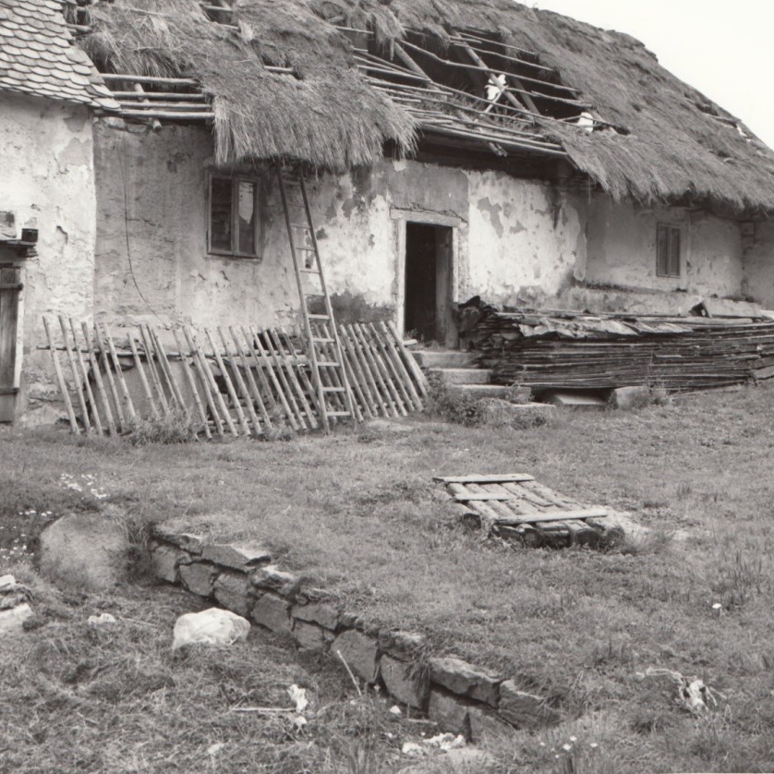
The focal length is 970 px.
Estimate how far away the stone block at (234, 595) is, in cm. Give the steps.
Edges: (235, 573), (235, 613)
Physical span ≈ 20.3 cm
Span in the image = 613 − 573 = 40 px
Distance = focal length × physical span / span in the image = 970 × 20.3 / 40 = 492.3 cm
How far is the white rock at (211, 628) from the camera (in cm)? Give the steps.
Edges: (172, 632), (250, 627)
Physical span ≈ 36.6 cm
Span in the image = √((250 − 172)² + (632 − 627)²) = 78 px
Distance = focal length × physical span / span in the image = 970 × 36.6 / 78 = 455.2 cm
